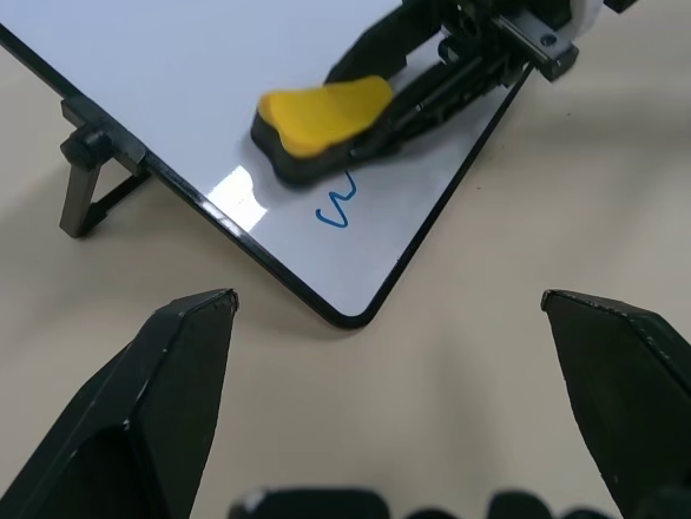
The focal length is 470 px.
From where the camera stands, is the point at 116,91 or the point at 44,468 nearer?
the point at 44,468

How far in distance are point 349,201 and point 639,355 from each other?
0.14m

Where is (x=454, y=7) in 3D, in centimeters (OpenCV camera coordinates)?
(4.5, -10.5, 19.2)

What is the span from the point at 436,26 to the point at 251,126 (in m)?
0.10

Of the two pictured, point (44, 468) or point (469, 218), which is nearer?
point (44, 468)

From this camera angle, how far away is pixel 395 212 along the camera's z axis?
20.5 cm

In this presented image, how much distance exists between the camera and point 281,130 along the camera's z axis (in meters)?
0.18

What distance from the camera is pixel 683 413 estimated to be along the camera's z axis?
0.203ft

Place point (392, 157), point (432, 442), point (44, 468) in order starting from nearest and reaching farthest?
point (44, 468), point (432, 442), point (392, 157)

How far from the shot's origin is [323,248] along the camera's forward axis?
182mm

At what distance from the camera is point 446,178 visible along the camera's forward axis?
8.93 inches

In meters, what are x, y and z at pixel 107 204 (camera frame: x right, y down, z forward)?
(-0.125, -0.029, 0.246)

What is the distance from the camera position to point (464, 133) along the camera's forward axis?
243 mm

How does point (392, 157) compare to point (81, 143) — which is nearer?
point (81, 143)

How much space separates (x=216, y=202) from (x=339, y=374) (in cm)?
7.8

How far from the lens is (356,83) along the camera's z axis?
20.2cm

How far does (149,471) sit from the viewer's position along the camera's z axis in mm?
62

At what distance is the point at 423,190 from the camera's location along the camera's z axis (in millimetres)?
217

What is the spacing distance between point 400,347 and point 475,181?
0.343ft

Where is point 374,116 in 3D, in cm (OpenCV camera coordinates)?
(1.2, -6.0, 19.4)

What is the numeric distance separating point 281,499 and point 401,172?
0.588ft

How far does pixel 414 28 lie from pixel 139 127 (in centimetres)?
12.5

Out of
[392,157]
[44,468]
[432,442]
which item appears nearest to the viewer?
[44,468]
